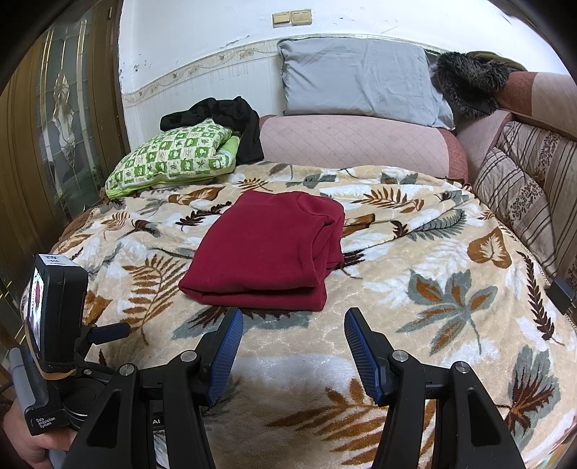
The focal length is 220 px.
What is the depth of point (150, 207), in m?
0.548
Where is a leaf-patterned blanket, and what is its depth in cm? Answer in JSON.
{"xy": [433, 272], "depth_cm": 28.1}
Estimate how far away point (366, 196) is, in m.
0.498
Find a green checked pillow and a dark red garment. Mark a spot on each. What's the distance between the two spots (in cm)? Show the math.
Green checked pillow: pixel (183, 155), depth ≈ 57.0 cm
Dark red garment: pixel (269, 253), depth ≈ 25.9 cm
Offset across the image ≈ 42.3 cm
Depth offset = 57.0 - 25.9 = 31.1 cm
Straight-line distance = √(offset across the image² + depth offset²) = √(42.3² + 31.1²) = 52.5 cm
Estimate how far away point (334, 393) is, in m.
0.170
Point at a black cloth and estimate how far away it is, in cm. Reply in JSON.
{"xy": [235, 114], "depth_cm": 65.6}
